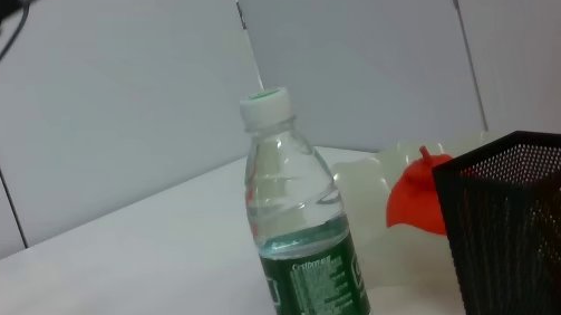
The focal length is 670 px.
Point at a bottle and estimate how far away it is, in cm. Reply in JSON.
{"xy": [305, 259], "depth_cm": 40.4}
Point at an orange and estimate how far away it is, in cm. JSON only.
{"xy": [414, 192], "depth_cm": 53.1}
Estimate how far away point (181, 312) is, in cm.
57.4
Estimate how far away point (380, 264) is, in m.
0.530
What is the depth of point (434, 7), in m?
0.692
